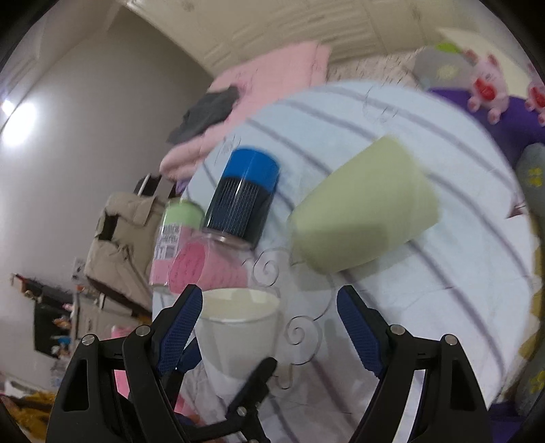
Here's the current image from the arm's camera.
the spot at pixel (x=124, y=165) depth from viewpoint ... 186.6 cm
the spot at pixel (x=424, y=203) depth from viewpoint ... 10.1 cm
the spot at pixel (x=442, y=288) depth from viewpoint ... 11.5 cm
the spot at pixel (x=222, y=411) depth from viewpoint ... 17.1 cm
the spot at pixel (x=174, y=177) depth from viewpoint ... 117.0 cm
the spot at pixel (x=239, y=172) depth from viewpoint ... 21.9 cm
